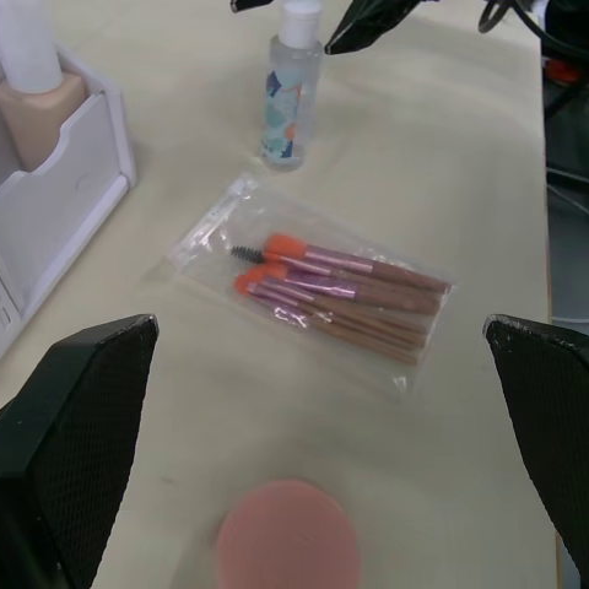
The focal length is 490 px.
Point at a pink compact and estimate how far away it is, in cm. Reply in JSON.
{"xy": [287, 552], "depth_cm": 18.2}
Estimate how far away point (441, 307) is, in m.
0.28
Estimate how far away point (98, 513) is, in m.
0.07
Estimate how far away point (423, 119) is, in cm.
40.4
